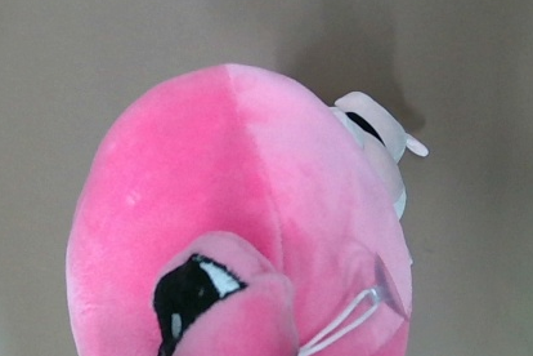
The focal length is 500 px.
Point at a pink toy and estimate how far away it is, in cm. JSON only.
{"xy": [238, 256], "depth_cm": 12.8}
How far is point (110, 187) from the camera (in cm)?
16.4
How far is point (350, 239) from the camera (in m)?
0.168
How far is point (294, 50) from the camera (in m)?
0.511
